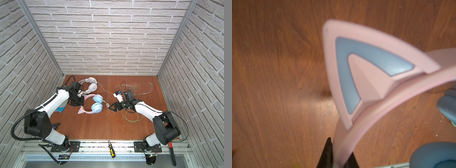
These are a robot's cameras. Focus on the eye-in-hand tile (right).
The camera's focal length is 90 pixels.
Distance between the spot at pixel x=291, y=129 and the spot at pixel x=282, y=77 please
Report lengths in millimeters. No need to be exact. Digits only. 107
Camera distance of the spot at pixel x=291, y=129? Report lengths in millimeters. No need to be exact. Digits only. 189
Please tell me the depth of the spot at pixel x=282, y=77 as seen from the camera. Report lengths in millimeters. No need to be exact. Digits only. 155
